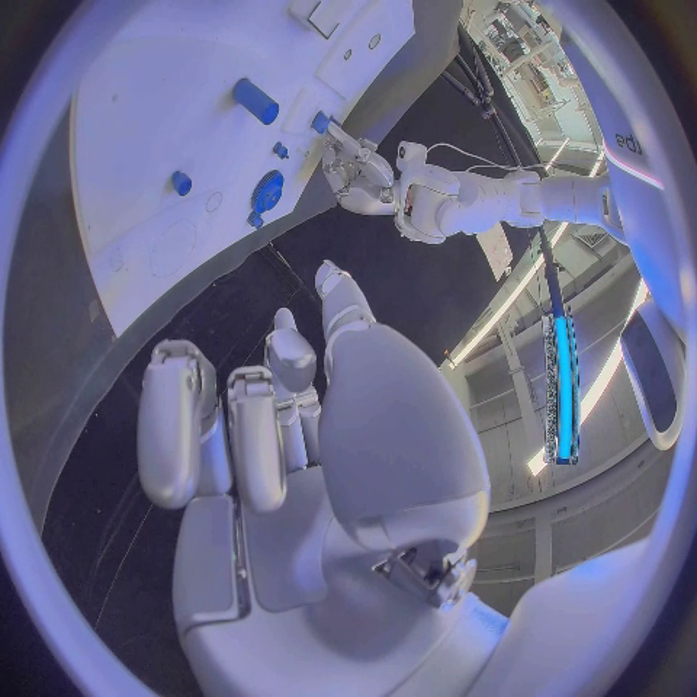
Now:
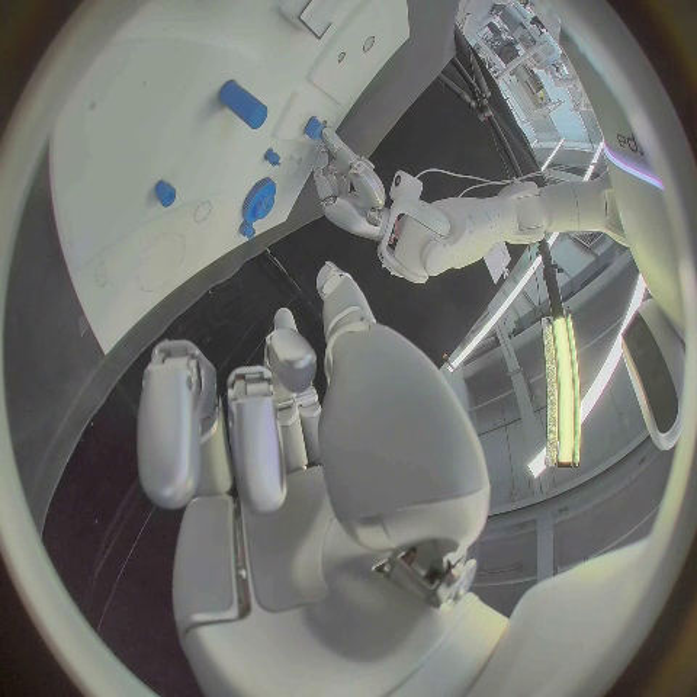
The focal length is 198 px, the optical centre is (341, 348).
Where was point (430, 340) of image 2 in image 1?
[431, 337]
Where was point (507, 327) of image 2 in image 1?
[509, 325]
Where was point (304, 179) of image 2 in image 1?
[310, 172]
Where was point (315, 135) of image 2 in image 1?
[322, 130]
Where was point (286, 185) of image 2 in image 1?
[293, 177]
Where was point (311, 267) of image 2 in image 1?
[313, 263]
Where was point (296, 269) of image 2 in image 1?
[300, 263]
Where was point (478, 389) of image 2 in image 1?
[479, 387]
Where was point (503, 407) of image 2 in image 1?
[503, 405]
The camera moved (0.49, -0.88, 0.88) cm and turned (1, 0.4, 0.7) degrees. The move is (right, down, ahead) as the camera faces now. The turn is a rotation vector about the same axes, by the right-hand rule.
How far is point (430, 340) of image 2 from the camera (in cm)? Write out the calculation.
Match in image 1: (431, 337)
Lens distortion: small
Without the rotation = (431, 337) rotated by (-1, -0.4, -0.7) degrees = (429, 339)
Disparity in x = 429 - 430 = -1 px, too small to triangulate
Depth by eye ≈ 116.5 cm
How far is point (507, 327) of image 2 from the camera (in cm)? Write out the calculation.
Match in image 1: (509, 325)
Lens distortion: too large to triangulate
Depth by eye ≈ 241.4 cm
